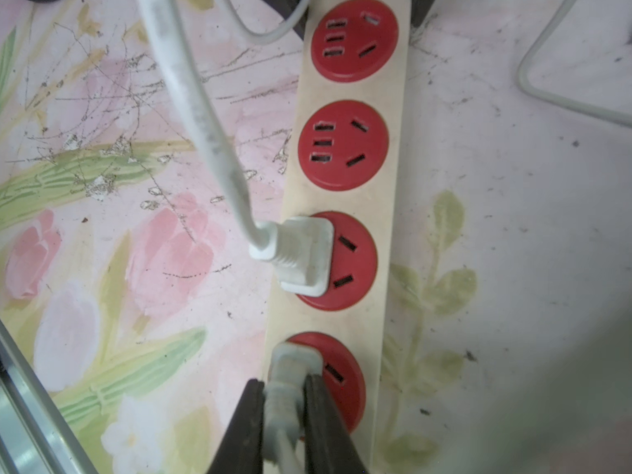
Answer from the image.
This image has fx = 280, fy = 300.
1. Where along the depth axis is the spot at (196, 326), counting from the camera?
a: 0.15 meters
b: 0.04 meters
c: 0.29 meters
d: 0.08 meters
a
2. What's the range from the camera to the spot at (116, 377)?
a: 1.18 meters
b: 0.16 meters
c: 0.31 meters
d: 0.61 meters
b
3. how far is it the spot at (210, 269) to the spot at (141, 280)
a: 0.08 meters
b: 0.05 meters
b
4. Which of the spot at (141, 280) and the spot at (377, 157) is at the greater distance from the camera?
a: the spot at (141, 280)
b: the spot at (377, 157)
a
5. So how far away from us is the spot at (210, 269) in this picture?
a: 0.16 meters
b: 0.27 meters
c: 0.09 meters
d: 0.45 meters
a
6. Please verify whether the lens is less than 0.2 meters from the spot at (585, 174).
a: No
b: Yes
b
